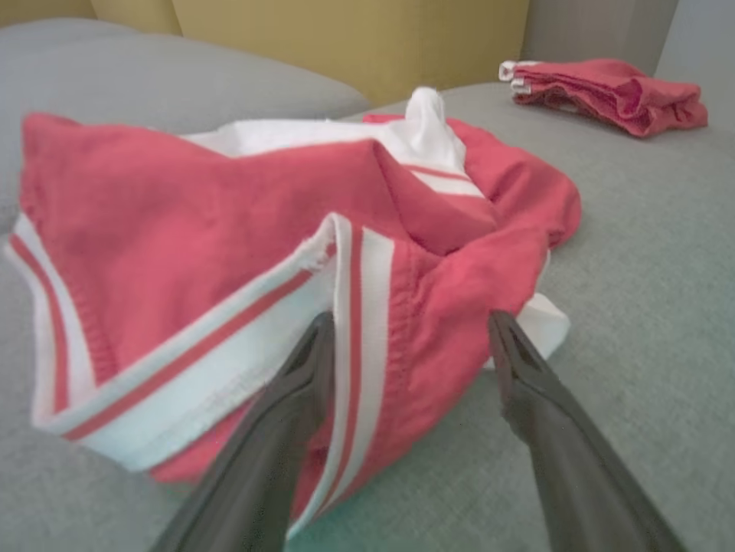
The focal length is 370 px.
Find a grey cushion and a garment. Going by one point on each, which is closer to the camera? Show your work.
Grey cushion: at (178, 85), depth ≈ 52.2 cm
Garment: at (600, 89), depth ≈ 32.0 cm
Comparison: 32.0 < 52.2
Closer to the camera: garment
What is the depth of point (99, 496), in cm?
10.4
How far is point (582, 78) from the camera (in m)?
0.327
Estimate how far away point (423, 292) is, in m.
0.108
